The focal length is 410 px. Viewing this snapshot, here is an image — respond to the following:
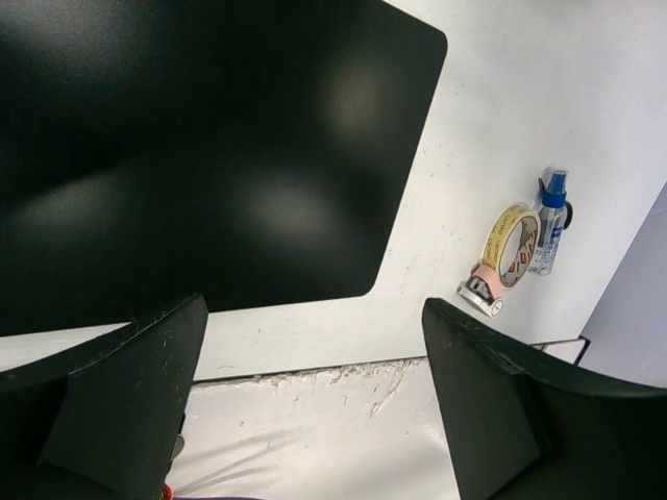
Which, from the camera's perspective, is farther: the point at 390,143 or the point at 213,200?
the point at 390,143

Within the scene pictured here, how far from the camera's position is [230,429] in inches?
13.32

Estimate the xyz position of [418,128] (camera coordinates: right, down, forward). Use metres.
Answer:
(0.069, -0.099, 0.313)

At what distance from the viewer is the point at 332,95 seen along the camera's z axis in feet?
0.848

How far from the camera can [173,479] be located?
0.325 m

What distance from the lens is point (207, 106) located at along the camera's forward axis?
8.57 inches

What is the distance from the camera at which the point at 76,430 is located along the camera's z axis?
0.241 ft

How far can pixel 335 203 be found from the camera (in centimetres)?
29.8

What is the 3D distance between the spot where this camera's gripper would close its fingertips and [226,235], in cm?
12.7

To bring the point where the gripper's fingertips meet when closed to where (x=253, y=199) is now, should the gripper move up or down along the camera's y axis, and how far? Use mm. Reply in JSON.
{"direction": "up", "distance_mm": 53}

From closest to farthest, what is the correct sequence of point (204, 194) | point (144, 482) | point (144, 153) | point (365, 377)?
point (144, 482)
point (144, 153)
point (204, 194)
point (365, 377)

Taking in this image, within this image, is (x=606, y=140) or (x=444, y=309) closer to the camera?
(x=444, y=309)

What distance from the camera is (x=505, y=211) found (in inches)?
17.11

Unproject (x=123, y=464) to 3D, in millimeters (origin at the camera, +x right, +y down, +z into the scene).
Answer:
(-46, 47, 90)

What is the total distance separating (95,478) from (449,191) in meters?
0.344

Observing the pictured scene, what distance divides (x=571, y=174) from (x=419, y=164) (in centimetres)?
26.7

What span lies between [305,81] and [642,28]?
0.426m

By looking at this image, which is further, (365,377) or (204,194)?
(365,377)

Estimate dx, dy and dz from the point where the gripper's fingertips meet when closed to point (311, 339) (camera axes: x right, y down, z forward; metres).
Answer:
(-0.010, 0.053, 0.199)

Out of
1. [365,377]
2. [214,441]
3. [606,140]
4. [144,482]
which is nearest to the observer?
[144,482]

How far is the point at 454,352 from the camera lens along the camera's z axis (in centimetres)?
11.3

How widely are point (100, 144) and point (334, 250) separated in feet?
0.571

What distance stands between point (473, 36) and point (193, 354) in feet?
1.000

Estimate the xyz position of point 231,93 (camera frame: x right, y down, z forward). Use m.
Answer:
(-0.053, -0.090, 0.222)

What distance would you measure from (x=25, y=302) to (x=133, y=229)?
6.4 centimetres

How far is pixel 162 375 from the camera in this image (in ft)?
0.363

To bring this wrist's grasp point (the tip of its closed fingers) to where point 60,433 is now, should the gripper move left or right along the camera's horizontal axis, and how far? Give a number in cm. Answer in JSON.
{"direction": "left", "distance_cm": 4.1}
